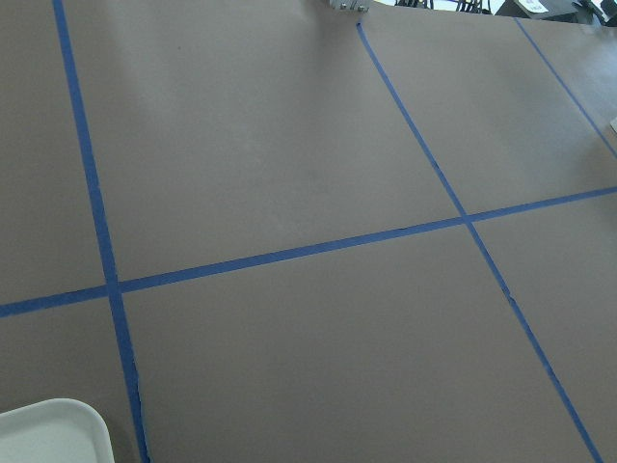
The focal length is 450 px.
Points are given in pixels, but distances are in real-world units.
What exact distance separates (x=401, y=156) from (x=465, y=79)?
23.8cm

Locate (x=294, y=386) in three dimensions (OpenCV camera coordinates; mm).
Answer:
(-12, 127, 375)

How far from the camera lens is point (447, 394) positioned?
0.42m

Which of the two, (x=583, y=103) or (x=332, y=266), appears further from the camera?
(x=583, y=103)

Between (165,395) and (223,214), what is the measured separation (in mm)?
172

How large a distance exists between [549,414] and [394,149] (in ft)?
1.11

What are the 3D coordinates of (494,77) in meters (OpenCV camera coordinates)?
(0.303, -0.257, 0.734)

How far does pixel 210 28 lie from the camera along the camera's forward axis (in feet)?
1.83

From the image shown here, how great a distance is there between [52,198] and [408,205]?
1.194ft

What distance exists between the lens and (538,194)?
62.1 centimetres

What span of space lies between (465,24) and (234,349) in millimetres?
710

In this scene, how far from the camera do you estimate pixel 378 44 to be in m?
0.67

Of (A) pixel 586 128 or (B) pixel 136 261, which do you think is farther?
(A) pixel 586 128

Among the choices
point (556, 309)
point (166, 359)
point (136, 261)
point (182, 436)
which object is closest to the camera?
point (182, 436)

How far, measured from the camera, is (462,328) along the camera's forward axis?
0.46 m

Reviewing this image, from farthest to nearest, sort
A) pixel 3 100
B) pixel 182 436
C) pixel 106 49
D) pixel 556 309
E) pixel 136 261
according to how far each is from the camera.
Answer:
pixel 556 309 > pixel 106 49 > pixel 3 100 > pixel 136 261 > pixel 182 436

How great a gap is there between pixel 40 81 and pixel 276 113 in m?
0.24

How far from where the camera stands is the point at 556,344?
1.628ft

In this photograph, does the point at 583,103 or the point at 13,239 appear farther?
the point at 583,103

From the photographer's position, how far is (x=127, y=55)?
49.1 centimetres

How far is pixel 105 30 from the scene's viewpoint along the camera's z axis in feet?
1.64

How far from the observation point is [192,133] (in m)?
0.47

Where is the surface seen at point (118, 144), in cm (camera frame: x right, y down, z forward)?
(-18.4, -8.7, 43.3)
